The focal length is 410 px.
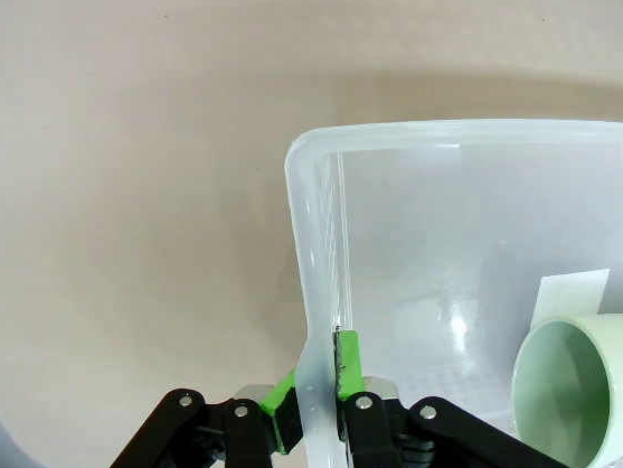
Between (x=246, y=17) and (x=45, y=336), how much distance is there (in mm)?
276

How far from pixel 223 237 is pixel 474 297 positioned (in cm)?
14.2

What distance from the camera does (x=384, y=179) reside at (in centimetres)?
19.1

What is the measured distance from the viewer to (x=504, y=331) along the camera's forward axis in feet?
0.715

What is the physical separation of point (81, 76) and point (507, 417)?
0.345 metres

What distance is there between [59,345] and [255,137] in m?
0.232

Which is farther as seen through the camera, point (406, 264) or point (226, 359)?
point (226, 359)

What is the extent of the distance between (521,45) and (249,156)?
0.468 ft

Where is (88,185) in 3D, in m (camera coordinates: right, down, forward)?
(-0.131, -0.029, 0.212)

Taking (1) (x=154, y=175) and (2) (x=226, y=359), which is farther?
(2) (x=226, y=359)

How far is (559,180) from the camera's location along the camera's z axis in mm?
180

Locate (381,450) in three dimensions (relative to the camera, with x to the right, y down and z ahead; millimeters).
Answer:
(16, 51, 85)

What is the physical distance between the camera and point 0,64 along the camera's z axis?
0.185 metres

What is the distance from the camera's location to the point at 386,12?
16.1cm

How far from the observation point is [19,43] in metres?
0.180

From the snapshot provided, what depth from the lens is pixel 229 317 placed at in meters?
0.234

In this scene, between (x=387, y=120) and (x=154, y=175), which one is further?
(x=154, y=175)

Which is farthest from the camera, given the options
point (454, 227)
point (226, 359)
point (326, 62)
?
point (226, 359)

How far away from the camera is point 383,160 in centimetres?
18.7

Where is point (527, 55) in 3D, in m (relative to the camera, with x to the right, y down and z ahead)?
(0.101, -0.084, 0.159)

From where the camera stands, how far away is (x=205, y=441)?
0.343 feet

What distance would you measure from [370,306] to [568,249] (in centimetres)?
11.7

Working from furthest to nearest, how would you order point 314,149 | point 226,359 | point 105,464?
point 105,464 → point 226,359 → point 314,149
